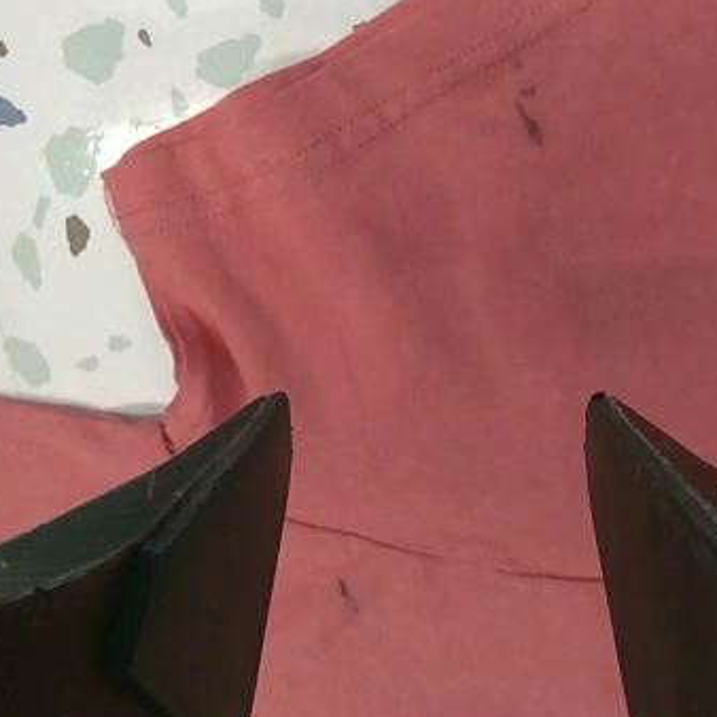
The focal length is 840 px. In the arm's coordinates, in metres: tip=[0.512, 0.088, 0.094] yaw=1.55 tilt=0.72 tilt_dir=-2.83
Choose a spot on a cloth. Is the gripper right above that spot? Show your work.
Cloth: pixel (527, 198)
Where the gripper would land: (518, 325)
Gap right in the picture ≈ 0.002 m
Gap up in the picture ≈ 0.034 m
Picture right, in the arm's axes = (cos(yaw), sin(yaw)) = (cos(1.55), sin(1.55)) = (0.021, 1.000)
Picture up, in the arm's axes = (-sin(yaw), cos(yaw)) = (-1.000, 0.021)
Move = gap right * picture right + gap up * picture up = 0.002 * (0.021, 1.000) + 0.034 * (-1.000, 0.021) = (-0.034, 0.003) m
New position = tip + move = (0.512, 0.088) + (-0.034, 0.003) = (0.478, 0.091) m
Distance to move = sqrt((-0.034)^2 + 0.003^2) = 0.034 m
Lined up (within 0.02 m)? 0.034 >= 0.02, so no
